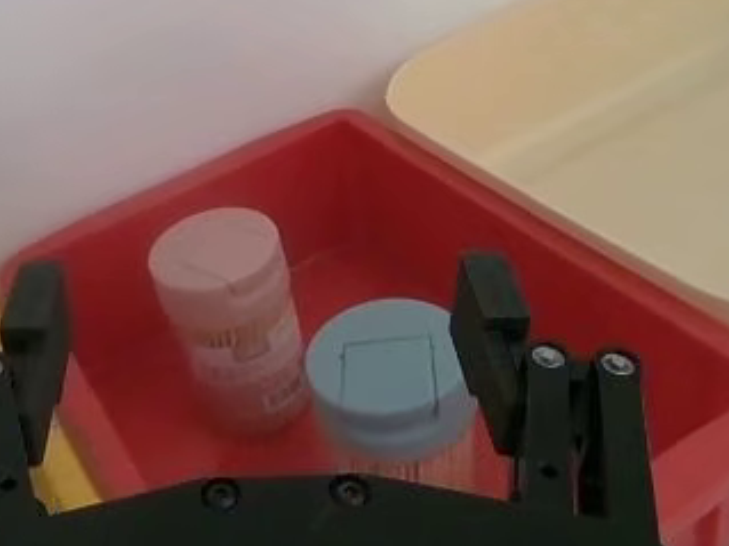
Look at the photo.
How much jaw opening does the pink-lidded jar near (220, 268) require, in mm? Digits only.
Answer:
44
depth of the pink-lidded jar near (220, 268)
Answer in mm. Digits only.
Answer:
328
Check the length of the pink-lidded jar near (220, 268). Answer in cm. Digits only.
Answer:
9.1
